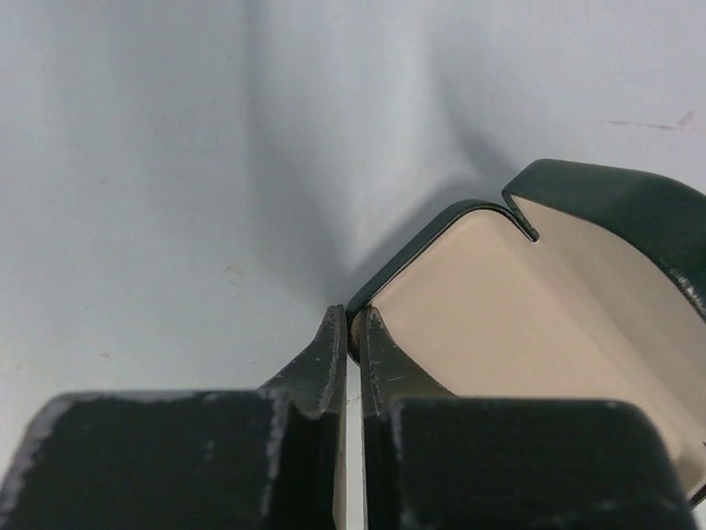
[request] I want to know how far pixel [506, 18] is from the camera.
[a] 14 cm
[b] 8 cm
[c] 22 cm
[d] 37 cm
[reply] [a] 14 cm
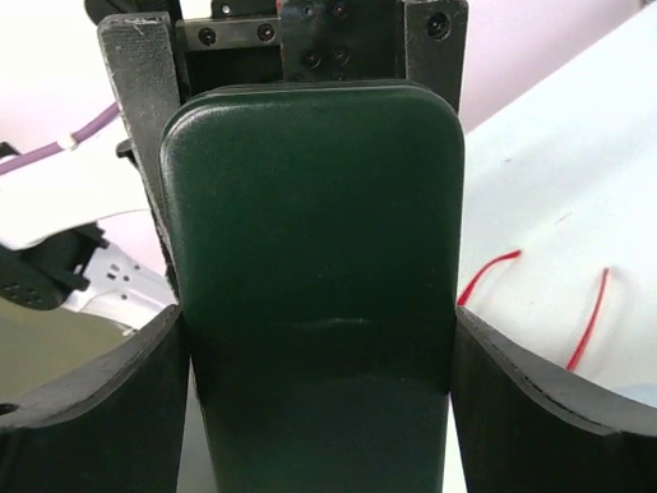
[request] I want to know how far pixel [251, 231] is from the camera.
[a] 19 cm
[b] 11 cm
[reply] [b] 11 cm
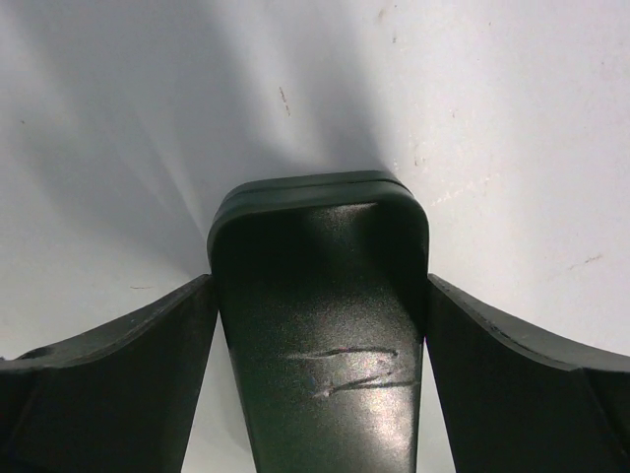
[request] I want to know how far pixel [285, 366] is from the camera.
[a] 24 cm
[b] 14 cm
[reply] [b] 14 cm
